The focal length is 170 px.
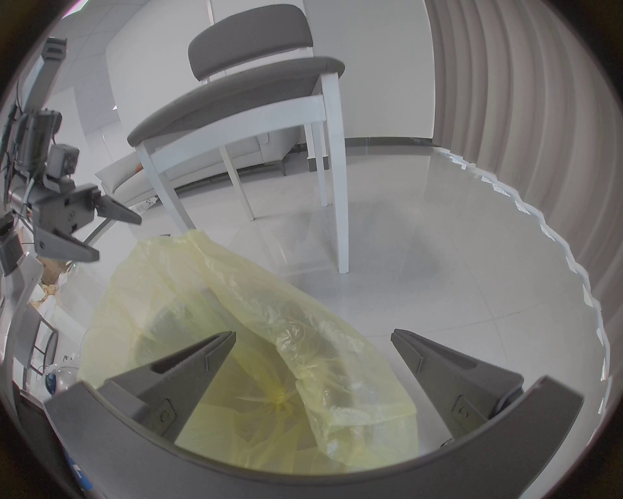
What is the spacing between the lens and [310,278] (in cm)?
44.6

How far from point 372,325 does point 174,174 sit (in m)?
1.652

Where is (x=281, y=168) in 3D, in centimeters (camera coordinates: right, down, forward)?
(-20.3, -54.9, 106.4)

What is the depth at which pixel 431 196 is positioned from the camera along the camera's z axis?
66.6 cm

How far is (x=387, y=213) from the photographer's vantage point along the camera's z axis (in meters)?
0.608

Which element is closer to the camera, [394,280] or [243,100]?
[243,100]

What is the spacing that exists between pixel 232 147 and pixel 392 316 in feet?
4.031

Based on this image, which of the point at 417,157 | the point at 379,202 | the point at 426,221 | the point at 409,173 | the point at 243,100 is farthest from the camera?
the point at 417,157

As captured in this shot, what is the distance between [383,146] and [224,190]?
5.050 feet

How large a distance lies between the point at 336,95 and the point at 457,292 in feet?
1.591

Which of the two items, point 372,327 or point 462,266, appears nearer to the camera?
point 372,327

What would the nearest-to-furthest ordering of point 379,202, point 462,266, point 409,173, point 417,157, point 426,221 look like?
point 462,266 → point 426,221 → point 379,202 → point 409,173 → point 417,157

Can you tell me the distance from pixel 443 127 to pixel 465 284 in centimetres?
171.0

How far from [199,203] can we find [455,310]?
4.851 feet

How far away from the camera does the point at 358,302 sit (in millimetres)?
373

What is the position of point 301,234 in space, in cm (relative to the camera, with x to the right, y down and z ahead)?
(-3.6, -5.5, 59.1)

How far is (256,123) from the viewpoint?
0.204m

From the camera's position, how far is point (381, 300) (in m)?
0.366

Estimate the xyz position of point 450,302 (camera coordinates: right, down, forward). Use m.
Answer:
(0.331, 0.124, 0.319)

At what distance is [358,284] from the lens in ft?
1.340

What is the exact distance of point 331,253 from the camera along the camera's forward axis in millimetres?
502

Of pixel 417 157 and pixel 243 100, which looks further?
pixel 417 157

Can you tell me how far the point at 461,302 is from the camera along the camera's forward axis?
1.018 feet
